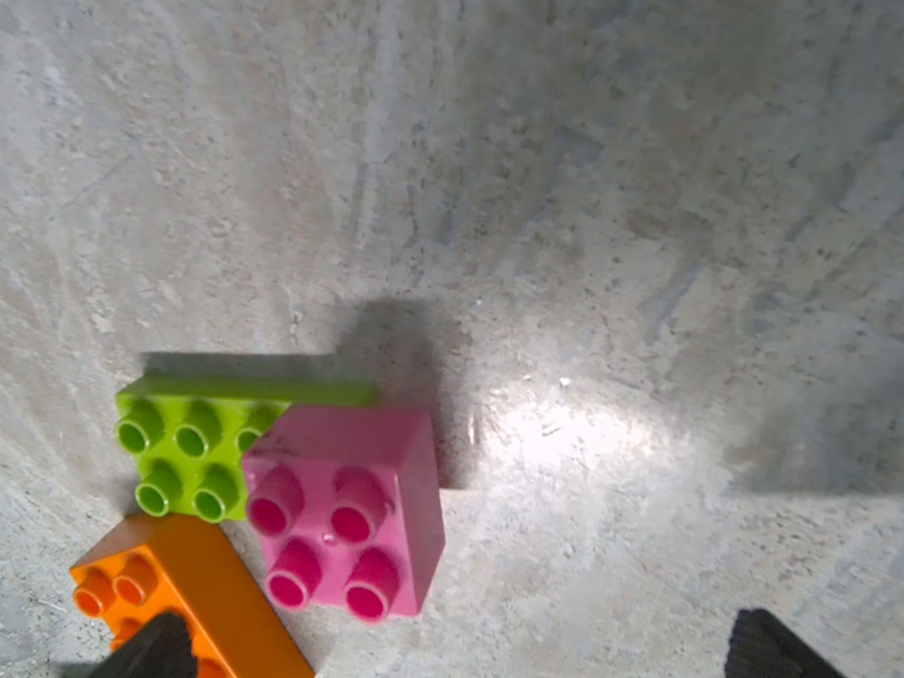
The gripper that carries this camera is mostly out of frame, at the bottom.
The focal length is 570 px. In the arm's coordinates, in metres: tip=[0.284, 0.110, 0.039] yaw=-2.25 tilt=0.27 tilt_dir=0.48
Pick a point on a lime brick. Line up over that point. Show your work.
Lime brick: pixel (189, 442)
Going straight down, the gripper lands at: (495, 499)
Error right in the picture ≈ -0.070 m
Error up in the picture ≈ 0.009 m
Picture right, in the arm's axes = (cos(yaw), sin(yaw)) = (cos(-2.25), sin(-2.25)) = (-0.628, -0.778)
Picture up, in the arm's axes = (-sin(yaw), cos(yaw)) = (0.778, -0.628)
Move = error right × picture right + error up × picture up = -0.070 × (-0.628, -0.778) + 0.009 × (0.778, -0.628) = (0.051, 0.049) m
Target = tip + move = (0.284, 0.110) + (0.051, 0.049) = (0.335, 0.159) m
Length of the move = √(0.051² + 0.049²) = 0.071 m
Lined up before the move (within 0.02 m)? 0.071 ≥ 0.02, so no
